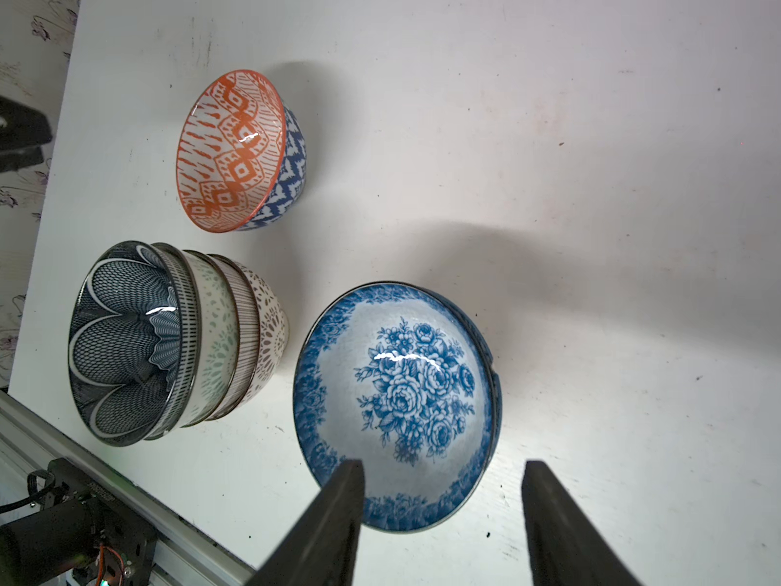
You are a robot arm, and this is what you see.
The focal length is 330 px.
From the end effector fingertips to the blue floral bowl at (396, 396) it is thirteen centimetres.
